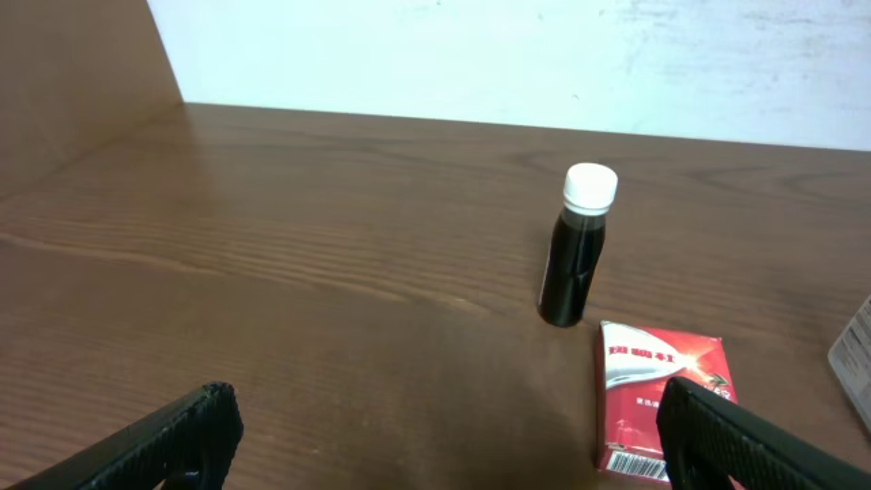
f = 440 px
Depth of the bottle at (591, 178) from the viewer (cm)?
25.3 centimeters

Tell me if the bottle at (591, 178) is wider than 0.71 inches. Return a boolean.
true

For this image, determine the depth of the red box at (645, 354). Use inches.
10.1 inches

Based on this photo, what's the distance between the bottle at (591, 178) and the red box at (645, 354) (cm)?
10.7 centimeters

